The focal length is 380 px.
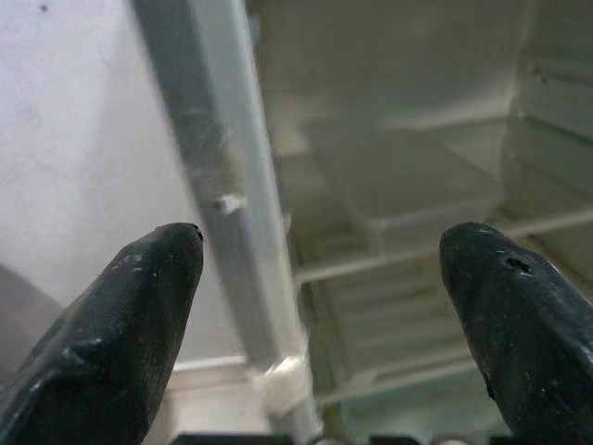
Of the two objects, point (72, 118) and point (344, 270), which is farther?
point (72, 118)

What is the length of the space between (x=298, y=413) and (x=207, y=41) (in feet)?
0.76

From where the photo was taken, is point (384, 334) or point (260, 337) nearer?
point (260, 337)

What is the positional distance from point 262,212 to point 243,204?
0.01 meters

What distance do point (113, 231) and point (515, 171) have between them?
0.66 meters

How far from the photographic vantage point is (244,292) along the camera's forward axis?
186 millimetres

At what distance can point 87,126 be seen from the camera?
561 mm

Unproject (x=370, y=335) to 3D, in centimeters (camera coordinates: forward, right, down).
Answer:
(43.8, 8.2, 13.1)

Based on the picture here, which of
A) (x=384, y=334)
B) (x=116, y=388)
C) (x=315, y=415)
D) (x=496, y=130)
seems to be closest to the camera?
(x=116, y=388)

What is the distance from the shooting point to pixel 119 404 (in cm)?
6.2

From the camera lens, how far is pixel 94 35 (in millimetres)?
492

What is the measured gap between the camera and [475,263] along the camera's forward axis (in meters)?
0.09

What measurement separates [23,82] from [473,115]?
63.1cm

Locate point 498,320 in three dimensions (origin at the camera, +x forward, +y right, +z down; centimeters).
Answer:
(7.5, 4.0, 1.9)

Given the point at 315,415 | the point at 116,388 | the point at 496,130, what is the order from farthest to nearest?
the point at 496,130 > the point at 315,415 > the point at 116,388

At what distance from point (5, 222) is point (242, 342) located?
2.122ft

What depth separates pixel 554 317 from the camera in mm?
62

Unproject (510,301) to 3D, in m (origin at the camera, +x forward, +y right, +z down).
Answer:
(0.071, 0.040, 0.015)

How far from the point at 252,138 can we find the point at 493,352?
11.3cm

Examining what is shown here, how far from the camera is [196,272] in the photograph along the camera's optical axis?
10.4 centimetres

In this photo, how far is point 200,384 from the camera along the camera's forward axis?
90.7 cm

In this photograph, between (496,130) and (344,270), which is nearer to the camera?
(344,270)

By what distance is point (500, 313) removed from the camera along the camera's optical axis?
2.91 inches
